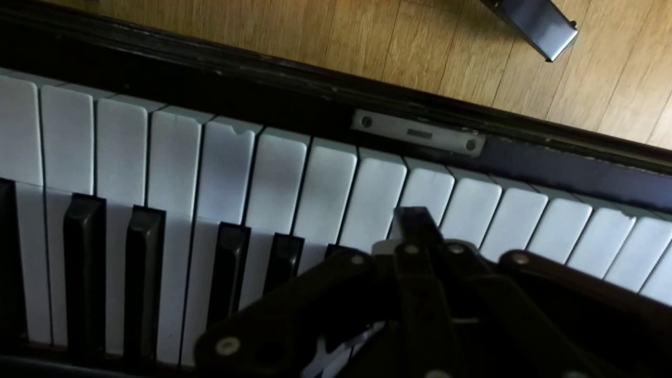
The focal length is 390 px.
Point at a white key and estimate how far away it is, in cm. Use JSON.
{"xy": [427, 184], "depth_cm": 18.2}
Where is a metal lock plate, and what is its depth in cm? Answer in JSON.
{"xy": [417, 132], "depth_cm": 19.4}
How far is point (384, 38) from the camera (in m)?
0.830
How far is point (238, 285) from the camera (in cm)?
19.8
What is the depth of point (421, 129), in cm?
19.3
